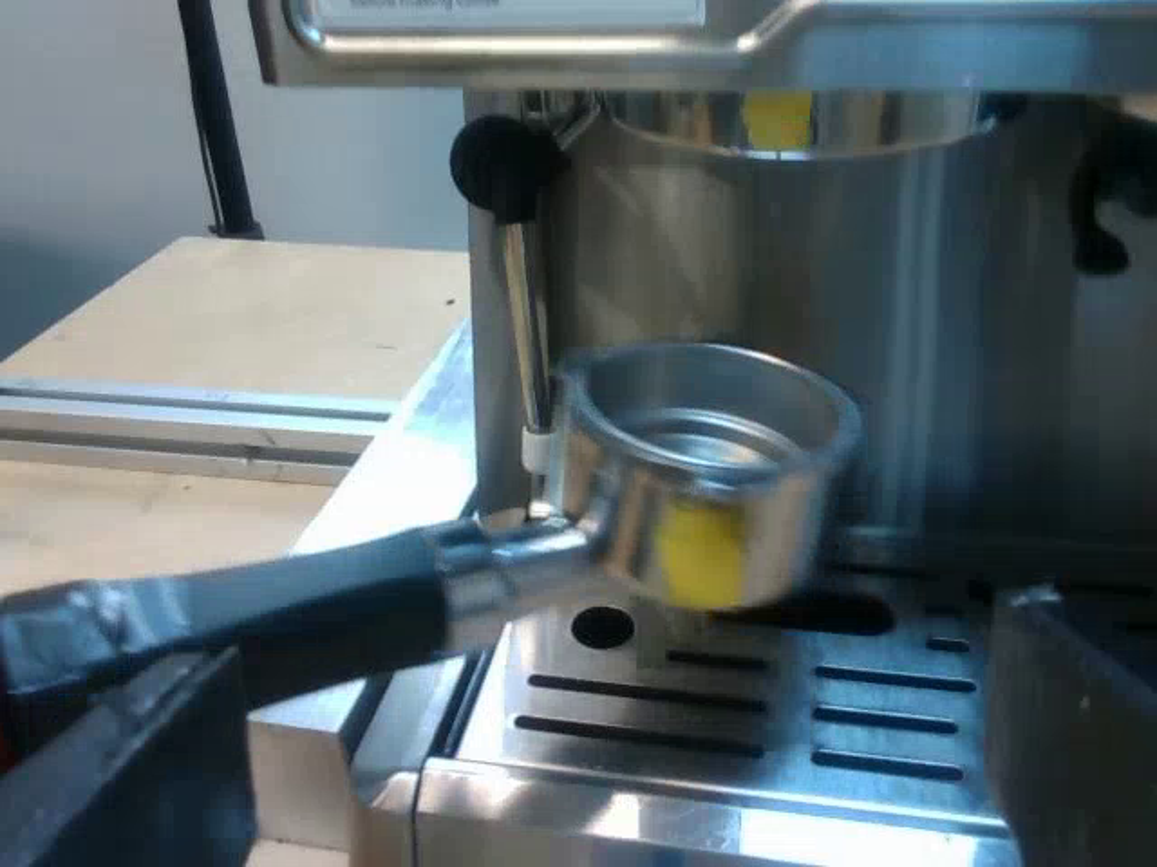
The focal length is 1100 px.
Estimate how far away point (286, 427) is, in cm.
49.4
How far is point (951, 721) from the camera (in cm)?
29.1
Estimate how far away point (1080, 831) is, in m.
0.088
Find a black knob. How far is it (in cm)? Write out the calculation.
Position in the image: (503, 161)
Edges: (457, 135), (541, 189)
Apparent size = sqrt((541 - 457)**2 + (189 - 135)**2) = 100 px
True size ~ 2.7 cm
Depth = focal length * true size / apparent size = 1100 * 2.7 / 100 = 29.7 cm
